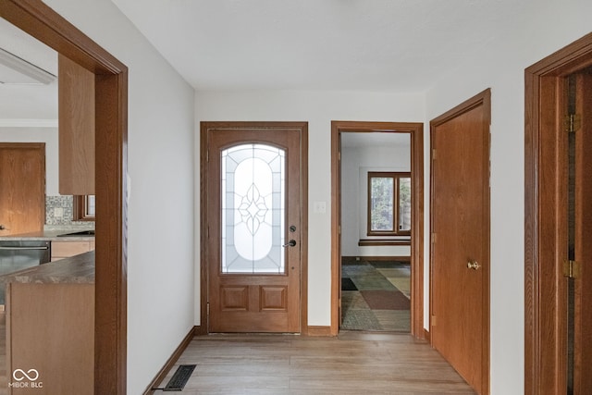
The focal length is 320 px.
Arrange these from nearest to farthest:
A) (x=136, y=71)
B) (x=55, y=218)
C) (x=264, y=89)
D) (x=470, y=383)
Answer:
(x=136, y=71) < (x=470, y=383) < (x=264, y=89) < (x=55, y=218)

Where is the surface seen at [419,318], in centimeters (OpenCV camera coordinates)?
(125, 122, 327)

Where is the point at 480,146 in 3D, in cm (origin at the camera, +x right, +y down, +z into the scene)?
(131, -36, 230)

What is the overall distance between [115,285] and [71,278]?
0.85 feet

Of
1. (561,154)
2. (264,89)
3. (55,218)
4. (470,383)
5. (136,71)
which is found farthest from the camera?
(55,218)

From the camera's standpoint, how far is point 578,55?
1479 millimetres

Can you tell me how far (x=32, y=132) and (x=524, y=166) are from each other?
5693 millimetres

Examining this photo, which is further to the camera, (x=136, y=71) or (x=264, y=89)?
(x=264, y=89)

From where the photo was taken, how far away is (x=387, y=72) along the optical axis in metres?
2.77

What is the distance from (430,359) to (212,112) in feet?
10.1

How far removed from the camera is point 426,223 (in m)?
3.22

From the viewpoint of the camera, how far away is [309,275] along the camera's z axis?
3285 mm

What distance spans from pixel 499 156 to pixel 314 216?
67.2 inches

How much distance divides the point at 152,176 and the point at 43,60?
1335 mm

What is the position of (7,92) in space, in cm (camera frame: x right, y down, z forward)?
(-291, -106, 328)

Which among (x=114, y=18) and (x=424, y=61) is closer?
(x=114, y=18)

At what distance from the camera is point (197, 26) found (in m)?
2.03

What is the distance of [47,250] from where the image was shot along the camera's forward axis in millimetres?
3834

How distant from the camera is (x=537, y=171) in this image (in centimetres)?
173

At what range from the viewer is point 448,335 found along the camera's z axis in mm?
2789

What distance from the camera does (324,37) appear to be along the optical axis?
2.16 metres

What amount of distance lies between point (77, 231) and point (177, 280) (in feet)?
8.37
